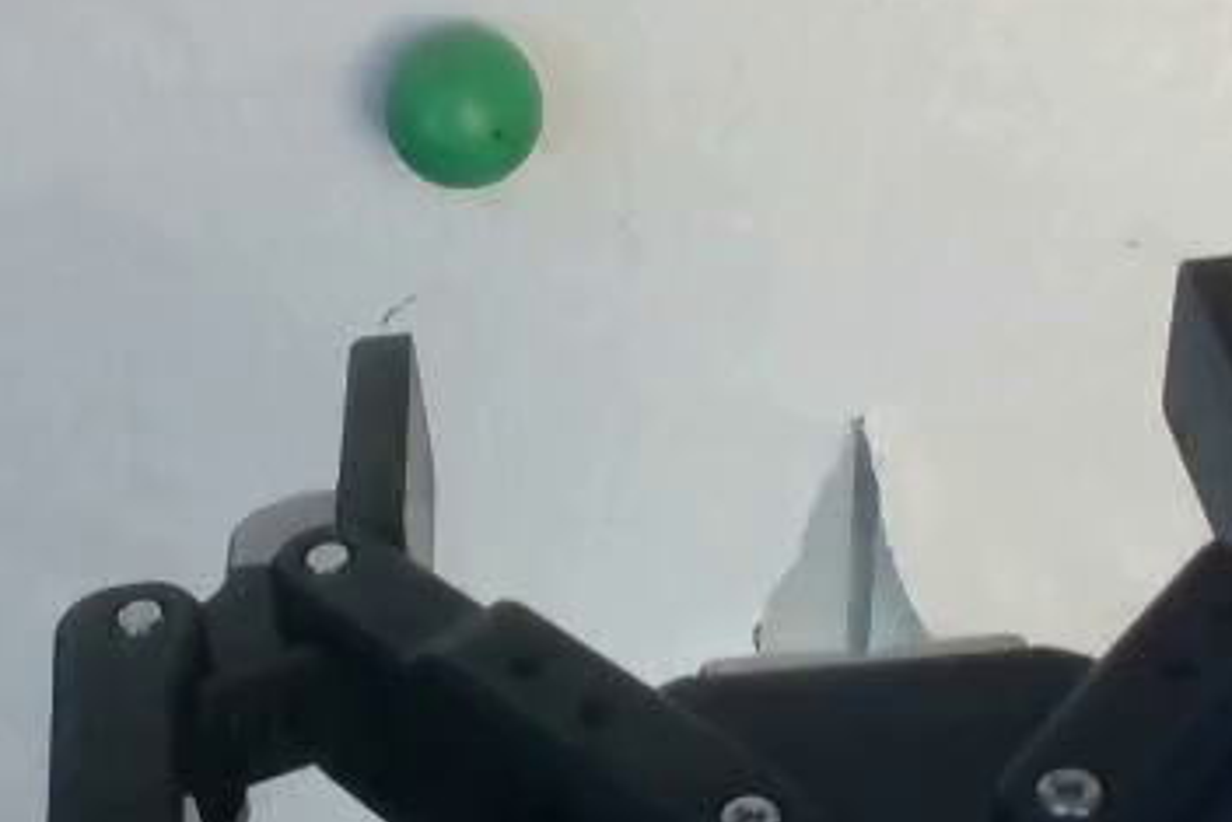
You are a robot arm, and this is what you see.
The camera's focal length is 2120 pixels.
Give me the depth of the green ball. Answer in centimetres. 57.1
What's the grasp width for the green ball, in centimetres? 4.2
